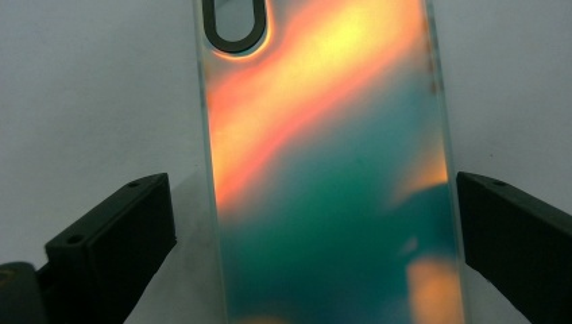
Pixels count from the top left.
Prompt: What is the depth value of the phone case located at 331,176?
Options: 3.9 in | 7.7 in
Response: 3.9 in

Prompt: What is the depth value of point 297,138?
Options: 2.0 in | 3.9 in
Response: 3.9 in

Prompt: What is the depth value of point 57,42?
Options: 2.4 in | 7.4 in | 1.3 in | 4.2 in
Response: 4.2 in

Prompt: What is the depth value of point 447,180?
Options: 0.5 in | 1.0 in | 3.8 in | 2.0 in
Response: 3.8 in

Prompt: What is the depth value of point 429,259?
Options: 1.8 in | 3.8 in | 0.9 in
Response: 3.8 in

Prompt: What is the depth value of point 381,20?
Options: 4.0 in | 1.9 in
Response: 4.0 in

